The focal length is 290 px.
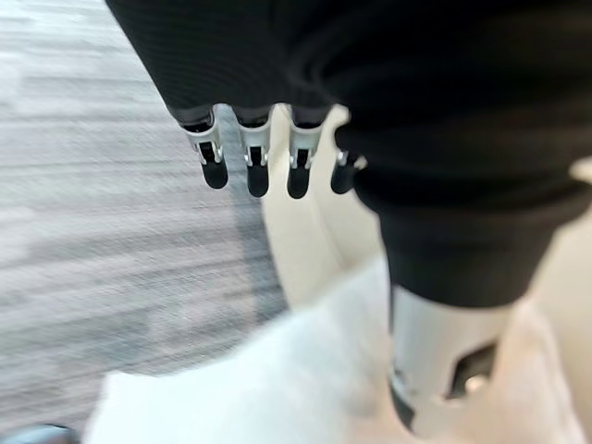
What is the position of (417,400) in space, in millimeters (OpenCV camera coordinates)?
(29, 41, 74)

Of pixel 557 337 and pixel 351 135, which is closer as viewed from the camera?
pixel 351 135

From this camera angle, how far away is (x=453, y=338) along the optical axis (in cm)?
5.9

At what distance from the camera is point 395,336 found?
70 millimetres

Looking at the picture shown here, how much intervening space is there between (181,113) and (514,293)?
0.113 meters

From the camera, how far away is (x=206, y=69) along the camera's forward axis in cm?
7.3

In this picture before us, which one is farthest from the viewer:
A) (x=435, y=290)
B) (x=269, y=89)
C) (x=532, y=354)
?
(x=532, y=354)

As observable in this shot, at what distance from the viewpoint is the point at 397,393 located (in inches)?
3.09

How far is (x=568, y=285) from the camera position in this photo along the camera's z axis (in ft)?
0.413

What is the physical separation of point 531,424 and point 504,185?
0.129 meters

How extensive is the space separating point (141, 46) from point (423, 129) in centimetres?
6.6

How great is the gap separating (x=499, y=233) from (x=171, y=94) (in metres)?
0.090

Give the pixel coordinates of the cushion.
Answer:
(277,388)

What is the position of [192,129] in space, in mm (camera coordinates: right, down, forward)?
(-51, -51, 136)

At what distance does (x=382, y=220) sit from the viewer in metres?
0.060

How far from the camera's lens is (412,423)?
8.0 centimetres

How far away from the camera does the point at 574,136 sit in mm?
44
